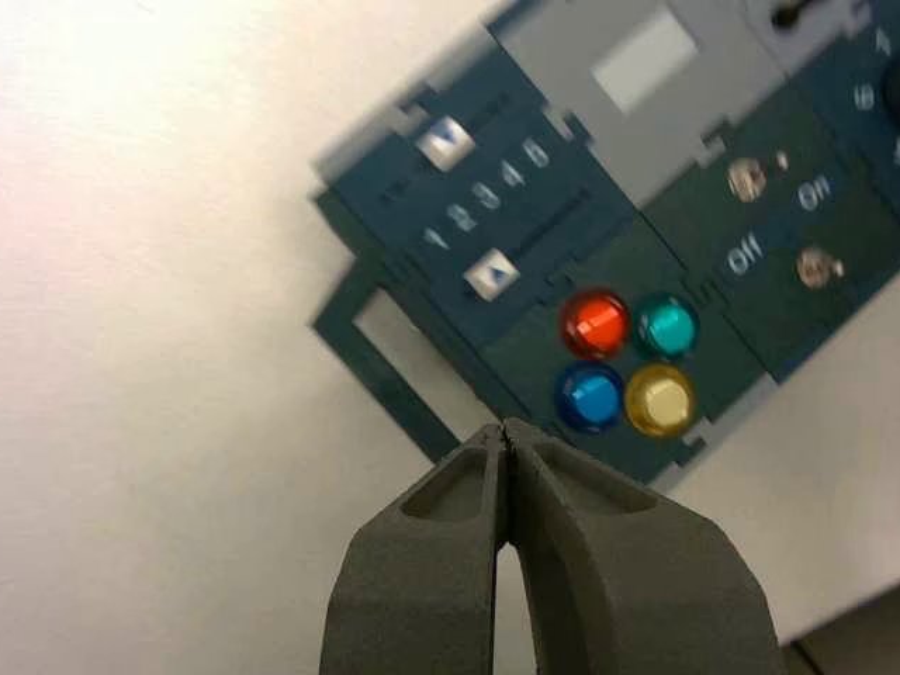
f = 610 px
Before the grasp: does the yellow round button at (660,397) fit within a 1.6 centimetres grip aperture?
=> Nope.
What distance is the small round glossy blue button at (585,397) from the camera at? Round it. Write numbers in words.
=> Twenty-seven centimetres.
will need to grip the small round glossy blue button at (585,397), how wide is it
Round it. Write numbers in words.
=> Three centimetres.
I'd like to know the distance between the yellow round button at (660,397) and the small round glossy blue button at (585,397). Round it. Write numbers in words.
=> Four centimetres.
What's the camera's distance to the yellow round button at (660,397)? Round it. Write numbers in words.
=> Twenty-eight centimetres.
